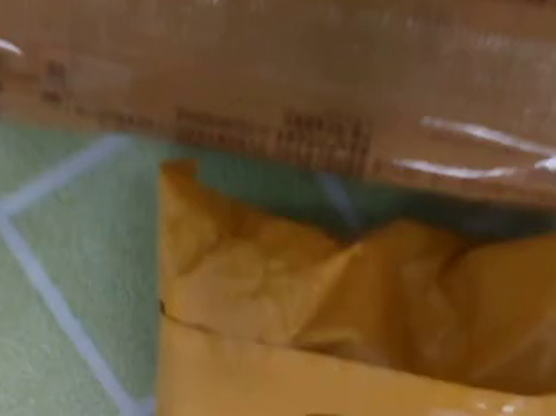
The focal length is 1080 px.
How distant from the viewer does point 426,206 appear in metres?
0.167

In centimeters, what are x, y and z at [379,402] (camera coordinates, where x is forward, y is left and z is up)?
(14.1, -1.3, -2.6)

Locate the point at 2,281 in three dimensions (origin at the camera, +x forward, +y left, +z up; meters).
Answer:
(0.169, 0.043, -0.012)

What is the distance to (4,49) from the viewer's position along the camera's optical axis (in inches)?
5.76

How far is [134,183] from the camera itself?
165mm

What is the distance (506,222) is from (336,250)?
31 millimetres

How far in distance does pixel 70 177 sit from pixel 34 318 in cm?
2.4

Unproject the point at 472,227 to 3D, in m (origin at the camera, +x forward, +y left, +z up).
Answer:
(0.168, -0.030, -0.003)

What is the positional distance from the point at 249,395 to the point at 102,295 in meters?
0.036

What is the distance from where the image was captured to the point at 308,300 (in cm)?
14.7

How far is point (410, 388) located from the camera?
0.462 feet

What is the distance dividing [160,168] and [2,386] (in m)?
0.045

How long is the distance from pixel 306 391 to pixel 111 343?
0.134ft

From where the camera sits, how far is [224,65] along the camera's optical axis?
14.5 cm

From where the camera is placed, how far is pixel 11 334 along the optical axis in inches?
6.74

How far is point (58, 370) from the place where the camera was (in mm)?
172

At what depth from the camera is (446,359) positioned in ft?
0.489
